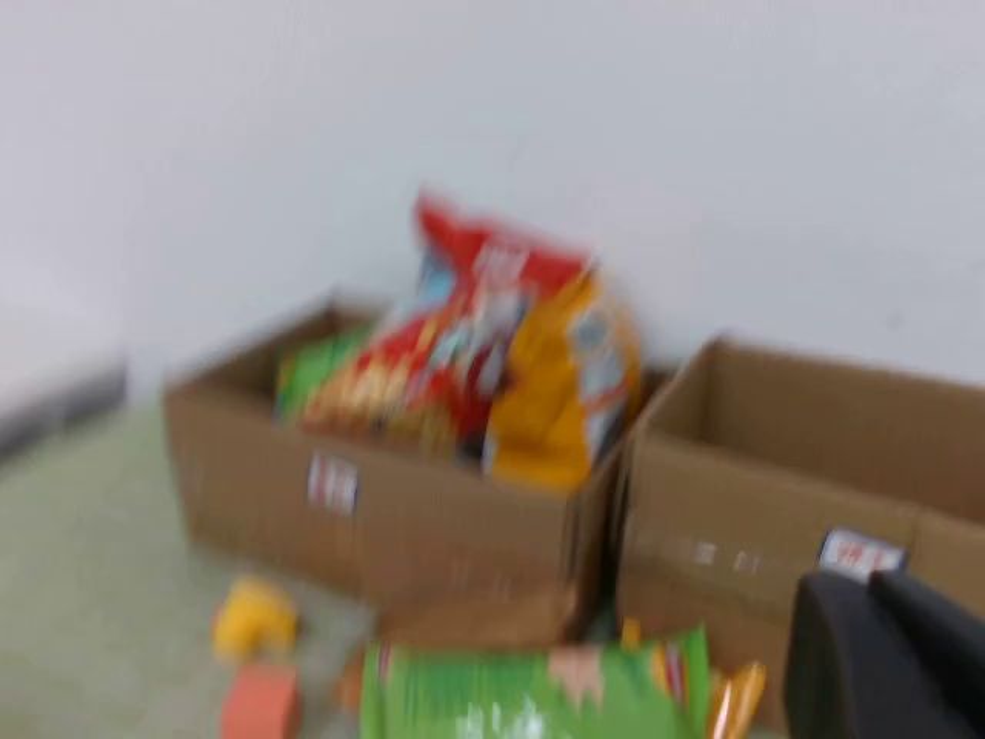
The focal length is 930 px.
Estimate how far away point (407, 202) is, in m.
0.760
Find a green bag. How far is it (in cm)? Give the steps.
Position in the image: (587, 692)
Edge pixels: (363, 683), (710, 683)
Span in pixels = 710 − 363 = 347 px
Physical span ≈ 20.1 cm
Distance from the camera = focal length × physical span / span in pixels = 930 × 20.1 / 347 = 53.9 cm
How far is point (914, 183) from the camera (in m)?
0.585
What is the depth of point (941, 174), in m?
0.576
